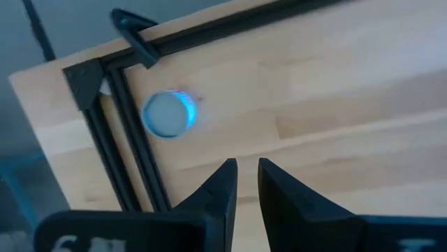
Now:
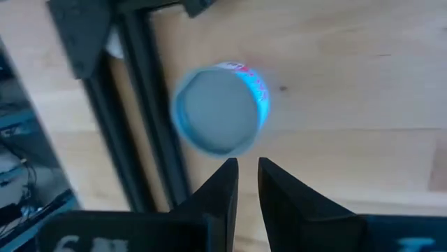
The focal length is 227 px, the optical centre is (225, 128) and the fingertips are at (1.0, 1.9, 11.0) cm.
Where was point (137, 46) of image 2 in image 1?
[119, 87]
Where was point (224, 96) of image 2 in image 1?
[169, 105]
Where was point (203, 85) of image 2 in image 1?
[158, 101]
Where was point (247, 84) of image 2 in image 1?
[179, 97]
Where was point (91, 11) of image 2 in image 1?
[91, 71]
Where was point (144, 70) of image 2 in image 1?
[123, 99]
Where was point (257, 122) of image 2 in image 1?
[187, 118]
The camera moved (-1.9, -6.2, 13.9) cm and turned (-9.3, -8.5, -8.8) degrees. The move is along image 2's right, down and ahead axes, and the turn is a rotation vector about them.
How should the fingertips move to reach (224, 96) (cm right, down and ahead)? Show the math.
In image 1: (169, 105)
Lens distortion: small
Without the rotation = (169, 105) rotated by (9.3, 8.5, 8.8) degrees = (209, 62)
Shift in y = 62 - 96 = -34 px
Pixels from centre = 62 - 128 = -66 px
Depth = (focal length * move down - pixels from centre * move ahead) / shift = (227 * (-6.2) - (-66) * 13.9) / (-34) = (-1407.4 - (-917.4)) / (-34) = -490 / (-34) = 14.4 cm
Right of the camera = (x - centre x) * depth / focal length = (224 - 225) * 14.4 / 227 = -0.1 cm
Down from the camera = (y - centre y) * depth / focal length = (96 - 128) * 14.4 / 227 = -2.0 cm
Offset = (right, down, depth) - fingertips = (-0.1, -2.0, 14.4) - (1.0, 1.9, 11.0) = (-1.1, -3.9, 3.4) cm
Is that point where the fingertips would close? no
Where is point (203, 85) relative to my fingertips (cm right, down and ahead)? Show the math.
In image 1: (158, 101)
Lens distortion: small
Without the rotation = (158, 101) rotated by (9.3, 8.5, 8.8) degrees = (199, 57)
Shift in y = 57 - 85 = -28 px
Pixels from centre = 57 - 128 = -71 px
Depth = (focal length * move down - pixels from centre * move ahead) / shift = (227 * (-6.2) - (-71) * 13.9) / (-28) = (-1407.4 - (-986.9)) / (-28) = -420.5 / (-28) = 15.0 cm
Right of the camera = (x - centre x) * depth / focal length = (203 - 225) * 15.0 / 227 = -1.5 cm
Down from the camera = (y - centre y) * depth / focal length = (85 - 128) * 15.0 / 227 = -2.8 cm
Offset = (right, down, depth) - fingertips = (-1.5, -2.8, 15.0) - (1.0, 1.9, 11.0) = (-2.5, -4.7, 4.0) cm
Is that point where the fingertips would close? no
